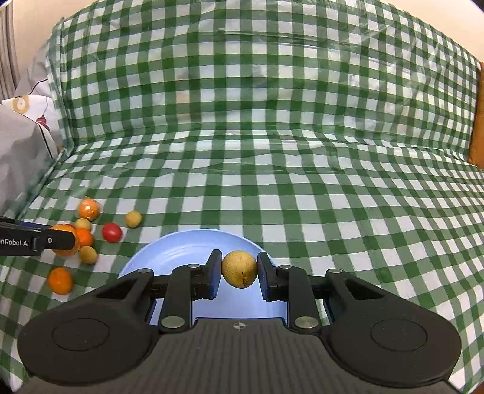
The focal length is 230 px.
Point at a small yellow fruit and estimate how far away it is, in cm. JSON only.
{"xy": [239, 265], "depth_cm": 12.8}
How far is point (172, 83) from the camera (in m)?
0.47
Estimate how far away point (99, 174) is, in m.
0.41
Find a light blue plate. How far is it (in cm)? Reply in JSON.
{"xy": [175, 249], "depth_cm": 28.4}
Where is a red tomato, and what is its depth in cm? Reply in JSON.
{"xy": [111, 232], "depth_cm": 29.8}
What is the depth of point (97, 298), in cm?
6.1
